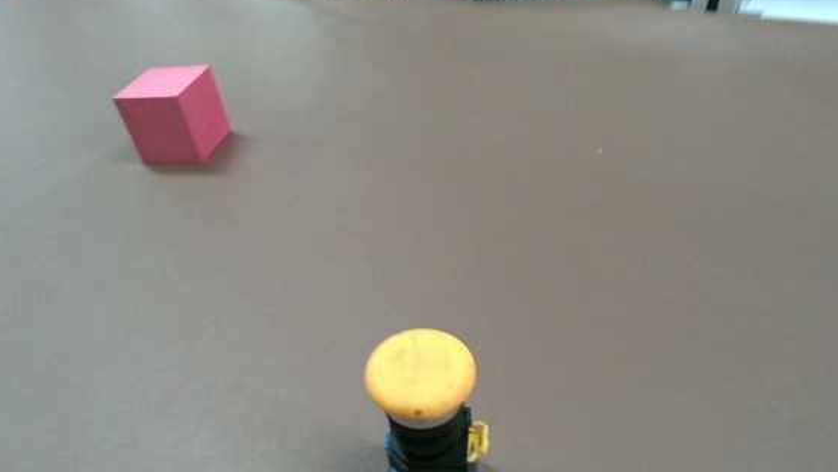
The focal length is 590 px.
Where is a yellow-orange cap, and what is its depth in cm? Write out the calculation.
Location: (419, 372)
Edges: (385, 410), (455, 339)
Span in the image = √((455 − 385)² + (410 − 339)²) = 100 px
True span ≈ 3.4 cm
Distance = focal length × true span ÷ span in the image = 590 × 3.4 ÷ 100 = 20.1 cm
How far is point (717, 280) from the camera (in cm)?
32.0
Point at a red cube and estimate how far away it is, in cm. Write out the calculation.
Location: (171, 108)
Edges: (156, 68), (189, 162)
Span in the image = √((189 − 156)² + (162 − 68)²) = 100 px
True span ≈ 8.4 cm
Distance = focal length × true span ÷ span in the image = 590 × 8.4 ÷ 100 = 49.6 cm
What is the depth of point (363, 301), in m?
0.341
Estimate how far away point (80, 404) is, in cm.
31.0
